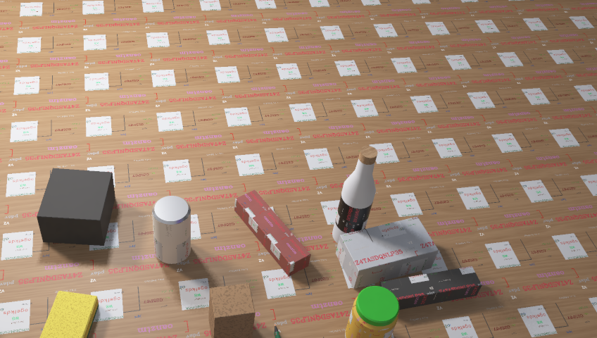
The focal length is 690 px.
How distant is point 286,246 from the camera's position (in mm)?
1274

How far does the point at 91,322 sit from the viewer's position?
115.1 centimetres

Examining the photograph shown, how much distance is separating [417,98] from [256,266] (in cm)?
64.6

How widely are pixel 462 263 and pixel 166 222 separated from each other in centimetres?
57.5

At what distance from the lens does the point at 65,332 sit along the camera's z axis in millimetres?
1115

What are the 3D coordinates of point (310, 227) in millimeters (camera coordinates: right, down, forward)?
(23, 114, 1361)

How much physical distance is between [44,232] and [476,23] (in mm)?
1297

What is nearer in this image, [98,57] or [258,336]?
[258,336]

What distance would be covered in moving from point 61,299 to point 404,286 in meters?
0.594

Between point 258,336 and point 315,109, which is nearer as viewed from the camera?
point 258,336

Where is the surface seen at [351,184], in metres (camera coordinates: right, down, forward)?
(0.095, 0.028, 1.234)

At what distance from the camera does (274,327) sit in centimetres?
119.1

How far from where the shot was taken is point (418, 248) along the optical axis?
4.200 feet

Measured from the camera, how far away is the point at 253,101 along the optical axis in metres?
1.605

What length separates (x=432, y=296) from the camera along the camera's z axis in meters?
1.247

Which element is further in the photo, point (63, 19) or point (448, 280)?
point (63, 19)

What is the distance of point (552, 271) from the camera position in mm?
1352

